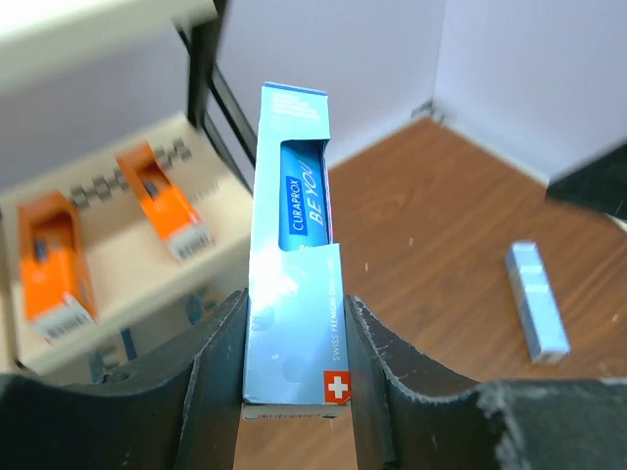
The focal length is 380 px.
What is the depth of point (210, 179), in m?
0.404
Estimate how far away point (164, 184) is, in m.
0.369
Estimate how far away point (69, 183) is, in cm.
42.8
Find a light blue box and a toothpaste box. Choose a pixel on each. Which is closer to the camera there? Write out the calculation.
Light blue box: pixel (543, 327), depth ~ 46.0 cm
Toothpaste box: pixel (297, 376), depth ~ 12.2 cm
Comparison: 12.2 < 46.0
Closer: toothpaste box
